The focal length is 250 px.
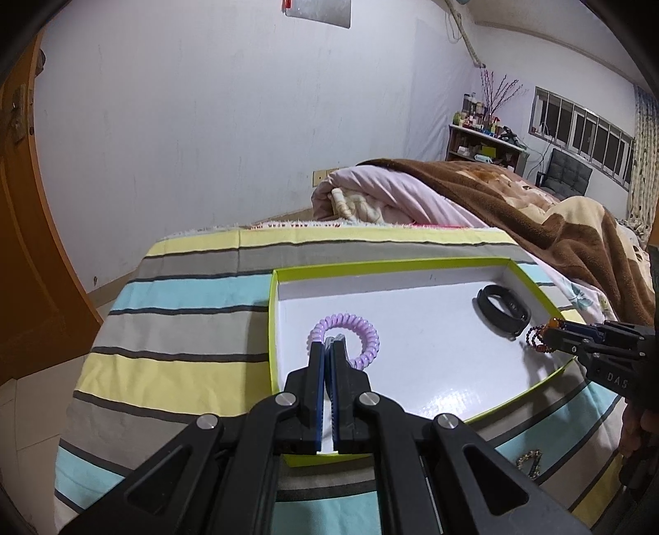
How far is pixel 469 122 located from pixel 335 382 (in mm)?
2596

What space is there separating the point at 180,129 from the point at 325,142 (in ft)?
2.458

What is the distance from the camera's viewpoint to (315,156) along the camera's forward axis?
4.020ft

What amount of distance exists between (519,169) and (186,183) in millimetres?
2481

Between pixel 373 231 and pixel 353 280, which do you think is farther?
pixel 373 231

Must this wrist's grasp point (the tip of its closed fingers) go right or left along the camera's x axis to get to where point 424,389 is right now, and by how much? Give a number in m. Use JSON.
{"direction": "right", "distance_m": 0.071}

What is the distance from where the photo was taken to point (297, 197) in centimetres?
130.5

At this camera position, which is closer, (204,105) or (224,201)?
(204,105)

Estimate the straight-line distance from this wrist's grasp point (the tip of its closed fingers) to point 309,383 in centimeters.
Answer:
4.4

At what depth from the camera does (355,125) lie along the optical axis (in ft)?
4.099

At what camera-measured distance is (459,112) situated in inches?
68.00

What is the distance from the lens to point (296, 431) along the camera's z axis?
68mm

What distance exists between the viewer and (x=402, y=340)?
195 mm

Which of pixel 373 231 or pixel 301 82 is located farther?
pixel 301 82

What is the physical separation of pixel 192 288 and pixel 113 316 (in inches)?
3.85

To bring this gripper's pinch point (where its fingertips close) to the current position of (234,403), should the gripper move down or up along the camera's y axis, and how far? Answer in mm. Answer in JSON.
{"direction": "down", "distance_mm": 46}

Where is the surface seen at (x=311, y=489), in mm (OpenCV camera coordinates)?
(-8, 117, 108)

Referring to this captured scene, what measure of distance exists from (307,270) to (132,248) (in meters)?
1.081

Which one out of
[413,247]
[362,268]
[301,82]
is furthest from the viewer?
[301,82]

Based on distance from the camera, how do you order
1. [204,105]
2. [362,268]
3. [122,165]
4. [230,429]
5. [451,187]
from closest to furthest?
[230,429]
[362,268]
[451,187]
[122,165]
[204,105]

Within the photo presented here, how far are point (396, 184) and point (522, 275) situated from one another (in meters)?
0.376

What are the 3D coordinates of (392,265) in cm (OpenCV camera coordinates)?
(6.2, -1.7, 23.0)

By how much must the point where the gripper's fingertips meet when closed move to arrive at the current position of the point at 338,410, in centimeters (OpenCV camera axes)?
(0.4, 0.7, -5.5)

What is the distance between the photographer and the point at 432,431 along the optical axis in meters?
0.063

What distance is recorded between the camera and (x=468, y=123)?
171.9 centimetres

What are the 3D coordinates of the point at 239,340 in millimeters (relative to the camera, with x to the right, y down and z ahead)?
(-68, 45, 190)

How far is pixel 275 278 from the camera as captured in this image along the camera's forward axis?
8.15 inches
